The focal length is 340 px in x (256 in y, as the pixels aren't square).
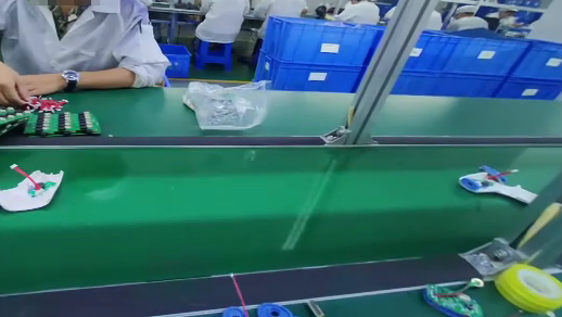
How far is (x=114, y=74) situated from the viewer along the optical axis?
77.8cm

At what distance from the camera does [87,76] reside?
74.8 cm

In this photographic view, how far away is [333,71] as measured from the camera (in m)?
2.060

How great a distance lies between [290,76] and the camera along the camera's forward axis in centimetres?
196.6

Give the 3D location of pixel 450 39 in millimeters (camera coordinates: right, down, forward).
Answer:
(1035, -980, 2234)

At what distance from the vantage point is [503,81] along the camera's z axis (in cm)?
276.6

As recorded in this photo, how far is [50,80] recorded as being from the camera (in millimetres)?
658

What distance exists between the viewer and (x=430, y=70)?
235.4 centimetres

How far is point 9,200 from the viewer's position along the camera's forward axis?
371 mm

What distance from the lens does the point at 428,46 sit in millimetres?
2242
